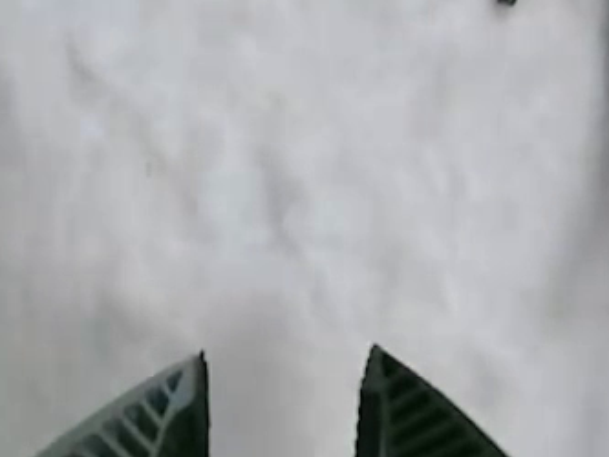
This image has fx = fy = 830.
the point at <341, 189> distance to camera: 5.8 inches
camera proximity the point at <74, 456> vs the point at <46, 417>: the point at <74, 456>
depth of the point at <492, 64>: 5.7 inches
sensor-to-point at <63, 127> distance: 6.1 inches
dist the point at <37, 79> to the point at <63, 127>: 0.4 inches
